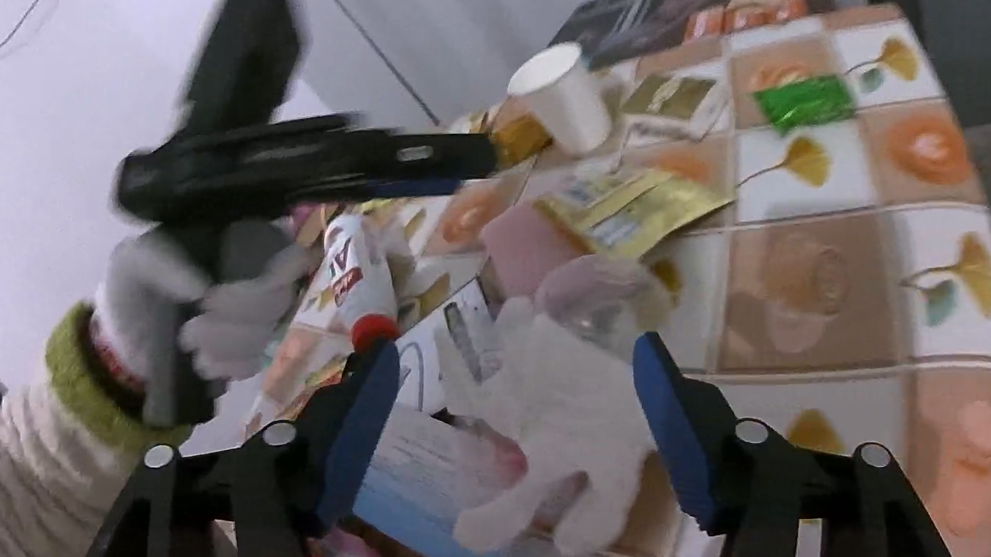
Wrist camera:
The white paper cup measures 6.0 cm across.
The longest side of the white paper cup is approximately 10.2 cm.
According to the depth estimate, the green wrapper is 25.4 cm from the camera.
